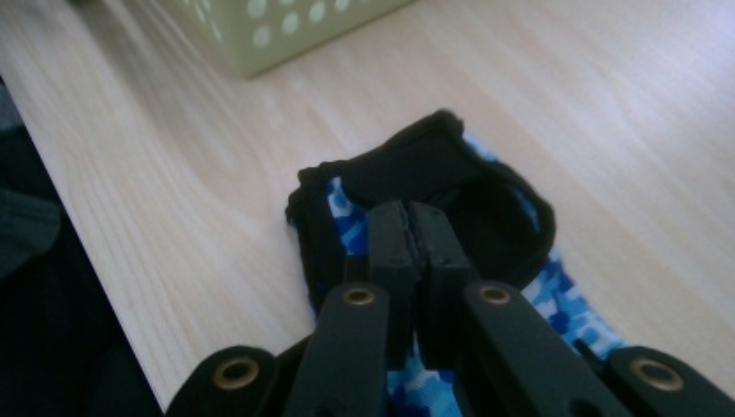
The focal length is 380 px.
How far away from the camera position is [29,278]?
230 millimetres

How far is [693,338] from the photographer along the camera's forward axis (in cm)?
15.2

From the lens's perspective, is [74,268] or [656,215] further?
[74,268]

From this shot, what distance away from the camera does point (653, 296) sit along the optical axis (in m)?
0.158

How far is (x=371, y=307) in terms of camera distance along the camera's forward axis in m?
0.066

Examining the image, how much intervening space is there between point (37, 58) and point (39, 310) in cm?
14.5

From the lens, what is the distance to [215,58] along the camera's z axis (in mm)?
191

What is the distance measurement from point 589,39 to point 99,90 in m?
0.264

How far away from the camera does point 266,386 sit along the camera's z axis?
53mm

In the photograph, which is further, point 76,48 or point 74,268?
point 74,268

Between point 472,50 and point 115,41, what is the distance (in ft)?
0.609

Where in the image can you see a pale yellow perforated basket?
[285,32]

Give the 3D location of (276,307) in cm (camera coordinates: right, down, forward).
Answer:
(-3.4, 3.7, 14.3)

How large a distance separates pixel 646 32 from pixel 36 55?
0.334 metres

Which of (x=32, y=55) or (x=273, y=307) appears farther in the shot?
(x=32, y=55)

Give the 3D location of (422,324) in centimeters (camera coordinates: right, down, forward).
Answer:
(1.1, 2.4, 7.9)

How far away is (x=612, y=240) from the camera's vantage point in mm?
168

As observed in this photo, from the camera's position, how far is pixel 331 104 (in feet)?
0.607
